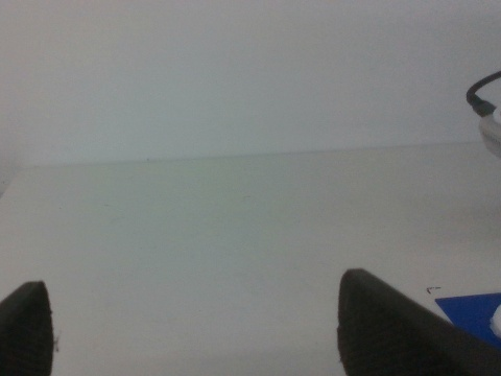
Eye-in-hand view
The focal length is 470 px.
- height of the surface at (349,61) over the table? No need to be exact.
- Its height is 12 centimetres.
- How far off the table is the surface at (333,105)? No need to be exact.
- Its height is 7 centimetres.
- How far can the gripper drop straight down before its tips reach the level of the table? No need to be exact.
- I'd estimate 17 centimetres.
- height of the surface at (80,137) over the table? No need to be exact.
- Its height is 4 centimetres.
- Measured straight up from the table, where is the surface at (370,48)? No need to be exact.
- Its height is 14 centimetres.
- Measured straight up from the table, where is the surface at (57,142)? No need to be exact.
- Its height is 4 centimetres.
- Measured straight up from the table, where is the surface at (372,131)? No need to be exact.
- Its height is 3 centimetres.
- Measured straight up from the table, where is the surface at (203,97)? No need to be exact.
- It's 9 centimetres up.
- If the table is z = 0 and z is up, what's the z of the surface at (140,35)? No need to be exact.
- It's 17 centimetres up.
